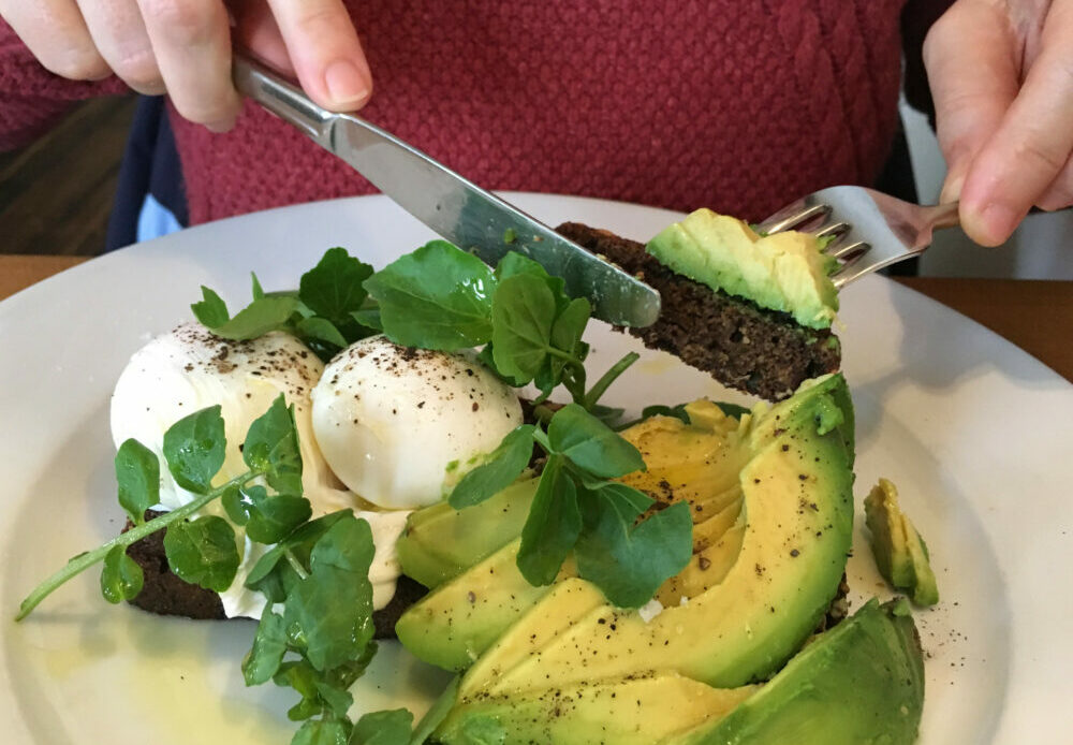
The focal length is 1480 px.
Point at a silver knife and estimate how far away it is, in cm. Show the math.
Position in the image: (453, 201)
Edges: (234, 72), (656, 317)
Size in pixels = √((656 - 234)² + (317 - 72)²) = 488 px
Real size ≈ 13.9 cm
Depth = focal length × real size / size in pixels = 1480 × 13.9 / 488 = 42.2 cm
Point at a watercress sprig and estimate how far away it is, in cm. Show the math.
Position in the image: (491, 318)
Edges: (380, 271), (622, 371)
Size in pixels = √((622 - 380)² + (371 - 271)²) = 262 px
Real size ≈ 7.0 cm
Depth = focal length × real size / size in pixels = 1480 × 7.0 / 262 = 39.5 cm
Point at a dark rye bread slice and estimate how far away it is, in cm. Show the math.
Position in the image: (209, 602)
Edges: (145, 579), (409, 607)
Size in pixels = √((409 - 145)² + (607 - 579)²) = 265 px
Real size ≈ 7.2 cm
Depth = focal length × real size / size in pixels = 1480 × 7.2 / 265 = 40.2 cm
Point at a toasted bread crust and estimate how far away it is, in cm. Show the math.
Position in the image: (719, 325)
Edges: (556, 229), (813, 377)
Size in pixels = √((813 - 556)² + (377 - 229)²) = 297 px
Real size ≈ 8.2 cm
Depth = focal length × real size / size in pixels = 1480 × 8.2 / 297 = 40.9 cm
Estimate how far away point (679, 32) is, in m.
0.52
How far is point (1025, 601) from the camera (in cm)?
40.1
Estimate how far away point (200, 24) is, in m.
0.41
